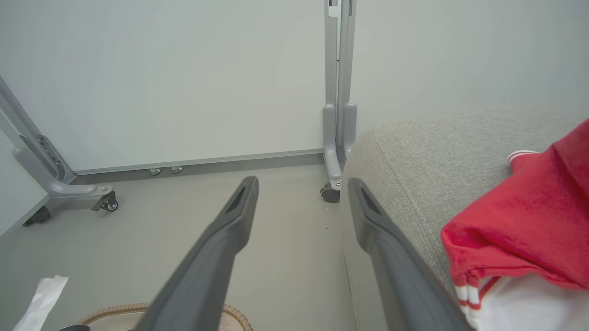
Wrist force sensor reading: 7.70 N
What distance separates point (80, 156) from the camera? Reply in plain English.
Looking through the camera, point (80, 156) is about 76.7 centimetres away.
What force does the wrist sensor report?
7.70 N
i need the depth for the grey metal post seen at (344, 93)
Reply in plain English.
The range from the camera to the grey metal post seen at (344, 93) is 66.9 centimetres.
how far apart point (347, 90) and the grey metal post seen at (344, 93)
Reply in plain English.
The real-world distance between point (347, 90) and the grey metal post seen at (344, 93) is approximately 1.2 centimetres.
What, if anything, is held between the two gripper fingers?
The gripper is holding nothing, as its fingers are open and the space between them is empty.
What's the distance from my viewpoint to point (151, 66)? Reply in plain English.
In camera coordinates, point (151, 66) has a depth of 61.3 centimetres.
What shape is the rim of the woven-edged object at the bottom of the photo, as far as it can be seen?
The visible part of its rim is curved and rounded.
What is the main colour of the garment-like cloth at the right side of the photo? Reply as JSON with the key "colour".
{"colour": "red"}
